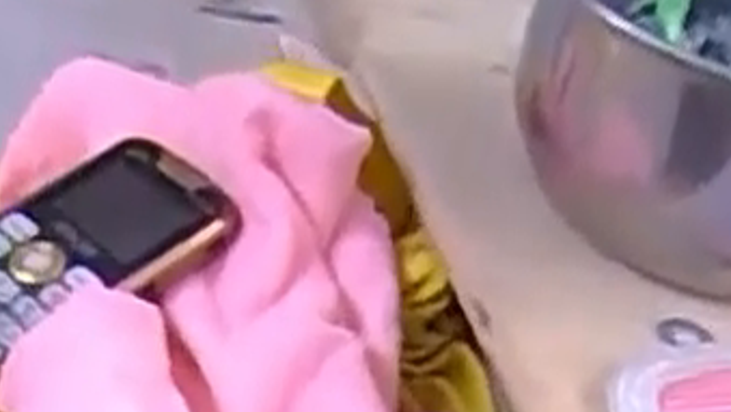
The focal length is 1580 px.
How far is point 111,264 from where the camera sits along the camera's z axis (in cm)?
53.6

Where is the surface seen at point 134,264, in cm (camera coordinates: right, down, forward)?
(-7.9, 2.0, 53.7)

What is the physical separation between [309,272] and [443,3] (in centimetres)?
19.9

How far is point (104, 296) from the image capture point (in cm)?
52.1

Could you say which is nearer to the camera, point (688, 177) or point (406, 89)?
point (688, 177)

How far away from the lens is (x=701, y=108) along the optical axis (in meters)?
0.527

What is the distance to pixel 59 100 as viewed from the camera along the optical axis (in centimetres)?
59.4

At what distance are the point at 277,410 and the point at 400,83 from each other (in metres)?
0.204

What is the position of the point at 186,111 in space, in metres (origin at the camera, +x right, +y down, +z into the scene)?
(-0.064, -0.034, 0.564)

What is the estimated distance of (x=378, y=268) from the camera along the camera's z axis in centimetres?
57.3

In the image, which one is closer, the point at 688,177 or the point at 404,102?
the point at 688,177

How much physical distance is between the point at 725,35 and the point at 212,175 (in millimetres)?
218

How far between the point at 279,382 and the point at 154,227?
0.069m

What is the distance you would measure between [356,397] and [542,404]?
63 millimetres

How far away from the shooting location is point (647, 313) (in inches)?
20.90

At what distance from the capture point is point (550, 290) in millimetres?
536

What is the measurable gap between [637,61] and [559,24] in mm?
55

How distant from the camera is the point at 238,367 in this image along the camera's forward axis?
1.775 ft

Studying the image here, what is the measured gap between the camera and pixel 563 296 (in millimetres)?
535

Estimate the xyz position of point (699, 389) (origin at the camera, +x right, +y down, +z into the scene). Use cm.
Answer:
(10.3, 5.7, 49.4)
